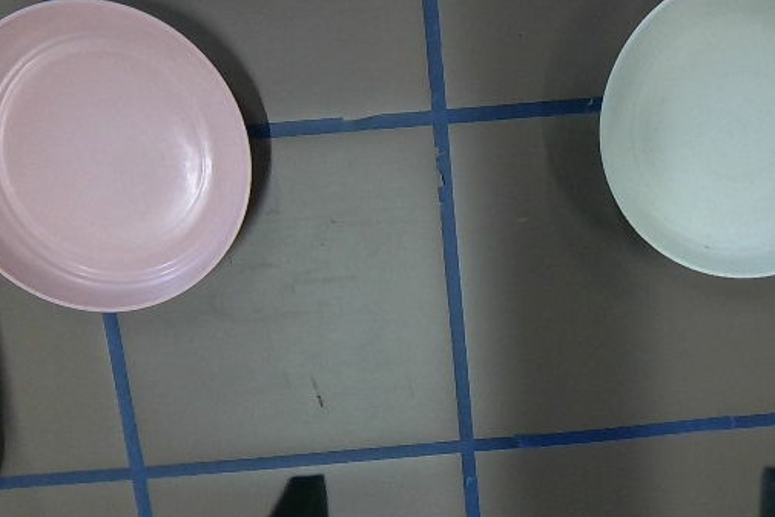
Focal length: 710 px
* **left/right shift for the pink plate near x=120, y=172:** 25.9 cm left.
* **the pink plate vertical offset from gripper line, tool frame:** 6.2 cm up.
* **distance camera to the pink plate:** 47.7 cm.
